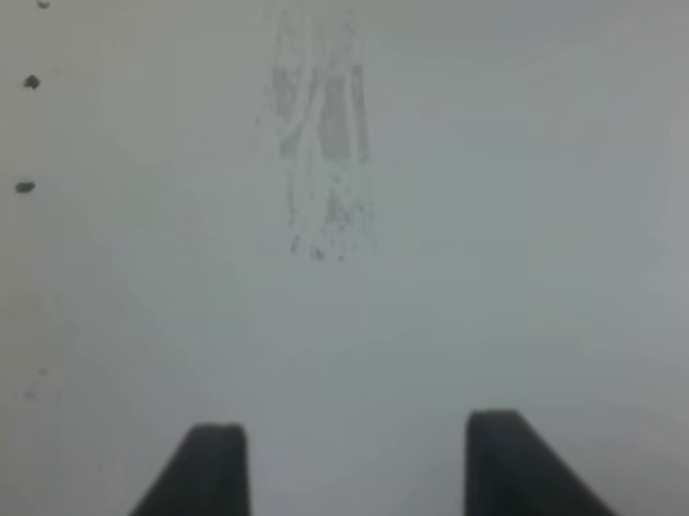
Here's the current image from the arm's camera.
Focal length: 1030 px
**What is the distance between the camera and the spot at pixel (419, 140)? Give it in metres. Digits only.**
0.490

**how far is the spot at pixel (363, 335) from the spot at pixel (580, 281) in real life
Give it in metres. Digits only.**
0.097

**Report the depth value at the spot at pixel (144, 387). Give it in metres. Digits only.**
0.409

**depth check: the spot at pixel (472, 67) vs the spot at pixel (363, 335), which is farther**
spot at pixel (472, 67)

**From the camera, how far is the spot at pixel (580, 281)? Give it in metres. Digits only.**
0.443

